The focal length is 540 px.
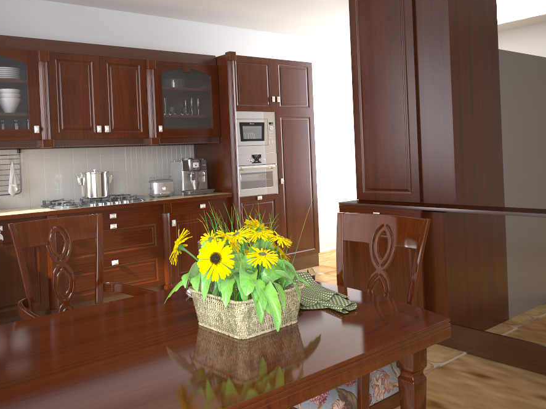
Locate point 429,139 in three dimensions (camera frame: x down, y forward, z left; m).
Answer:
(-0.39, 3.28, -0.94)

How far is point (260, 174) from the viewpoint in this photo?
4.96 m

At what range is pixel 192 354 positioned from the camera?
1083mm

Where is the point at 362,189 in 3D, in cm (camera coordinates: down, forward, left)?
(-11, 369, -60)

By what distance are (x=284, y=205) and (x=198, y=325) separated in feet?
12.8

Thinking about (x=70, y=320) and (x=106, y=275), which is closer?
(x=70, y=320)

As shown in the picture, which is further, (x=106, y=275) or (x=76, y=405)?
(x=106, y=275)

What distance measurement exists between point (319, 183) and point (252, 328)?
516 cm

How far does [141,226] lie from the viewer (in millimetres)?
4211

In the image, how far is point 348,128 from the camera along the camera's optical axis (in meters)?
6.55

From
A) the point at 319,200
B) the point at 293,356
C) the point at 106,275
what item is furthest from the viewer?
the point at 319,200

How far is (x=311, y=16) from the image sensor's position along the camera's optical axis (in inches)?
201

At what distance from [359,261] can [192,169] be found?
184 centimetres

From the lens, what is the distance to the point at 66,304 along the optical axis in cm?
196

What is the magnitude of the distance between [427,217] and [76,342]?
243 cm

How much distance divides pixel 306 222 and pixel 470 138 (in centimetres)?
232

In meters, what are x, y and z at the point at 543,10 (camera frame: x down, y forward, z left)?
(-1.92, 5.32, -2.68)

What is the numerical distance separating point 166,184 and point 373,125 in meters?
1.90

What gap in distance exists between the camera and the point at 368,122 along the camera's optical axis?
359 centimetres

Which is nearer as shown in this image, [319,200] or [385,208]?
[385,208]

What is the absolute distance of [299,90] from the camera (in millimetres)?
5222

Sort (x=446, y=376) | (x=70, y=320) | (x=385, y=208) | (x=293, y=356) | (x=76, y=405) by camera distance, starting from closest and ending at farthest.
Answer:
(x=76, y=405) → (x=293, y=356) → (x=70, y=320) → (x=446, y=376) → (x=385, y=208)

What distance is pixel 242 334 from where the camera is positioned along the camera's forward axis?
116 centimetres
